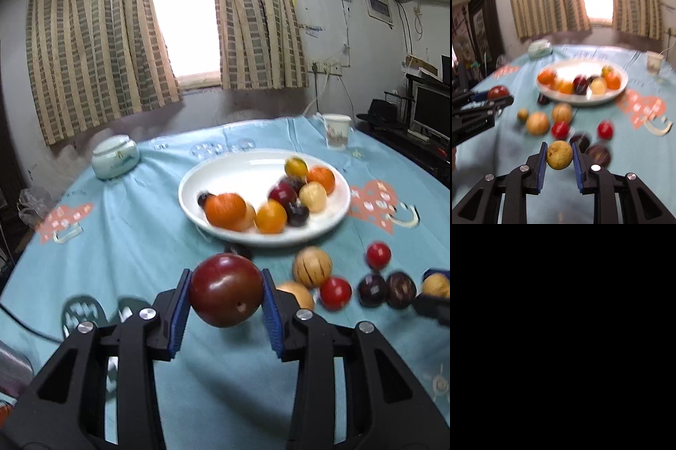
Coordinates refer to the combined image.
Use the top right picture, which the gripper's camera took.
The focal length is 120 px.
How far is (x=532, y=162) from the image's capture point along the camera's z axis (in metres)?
0.083

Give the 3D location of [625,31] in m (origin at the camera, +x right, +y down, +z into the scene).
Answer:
(0.524, -0.682, 0.739)

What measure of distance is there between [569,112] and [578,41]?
1126 millimetres

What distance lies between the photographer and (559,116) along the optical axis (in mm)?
212

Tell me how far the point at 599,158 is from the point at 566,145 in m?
0.075

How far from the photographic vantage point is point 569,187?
0.144 meters

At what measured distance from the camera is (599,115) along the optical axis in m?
0.239

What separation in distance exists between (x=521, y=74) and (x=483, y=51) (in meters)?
1.597

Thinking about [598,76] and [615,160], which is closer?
[615,160]

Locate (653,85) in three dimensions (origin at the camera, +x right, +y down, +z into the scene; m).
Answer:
(0.288, -0.087, 0.295)

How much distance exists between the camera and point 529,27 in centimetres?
101.7

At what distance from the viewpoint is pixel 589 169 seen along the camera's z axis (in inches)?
2.84

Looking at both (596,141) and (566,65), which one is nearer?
(596,141)

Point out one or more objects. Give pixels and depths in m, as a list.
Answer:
- tan round fruit (537, 123): 0.209 m
- small yellow-brown fruit (559, 158): 0.098 m

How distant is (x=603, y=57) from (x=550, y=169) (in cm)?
51.1

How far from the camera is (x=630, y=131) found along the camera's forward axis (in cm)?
20.0

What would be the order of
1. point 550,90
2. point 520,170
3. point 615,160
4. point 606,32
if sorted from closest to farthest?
point 520,170 < point 615,160 < point 550,90 < point 606,32

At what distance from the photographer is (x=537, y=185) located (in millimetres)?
60
